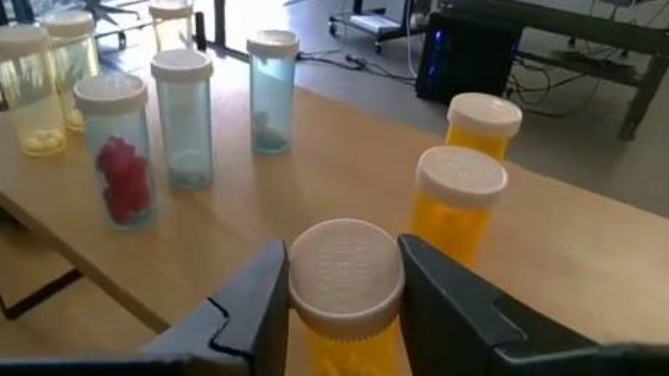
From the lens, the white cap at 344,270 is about 9.9 cm away.
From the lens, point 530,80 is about 290.4 cm away.
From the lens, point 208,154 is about 22.0 cm away.
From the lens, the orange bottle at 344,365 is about 11.6 cm away.
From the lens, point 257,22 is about 357.0 cm away.
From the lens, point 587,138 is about 252.1 cm away.
